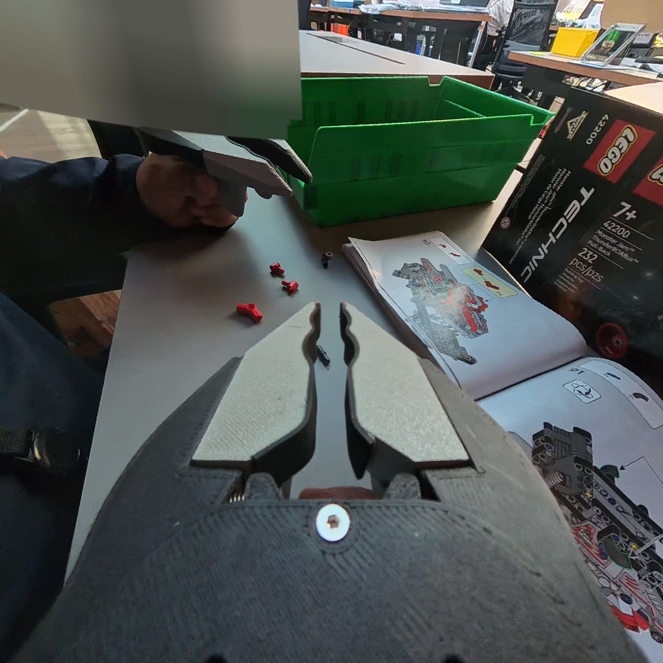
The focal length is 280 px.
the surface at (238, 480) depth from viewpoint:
6 cm
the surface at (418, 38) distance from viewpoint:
285 cm
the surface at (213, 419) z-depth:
7 cm
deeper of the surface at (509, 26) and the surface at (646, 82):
the surface at (509, 26)
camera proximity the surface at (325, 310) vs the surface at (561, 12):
the surface at (325, 310)
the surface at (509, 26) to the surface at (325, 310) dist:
461 cm
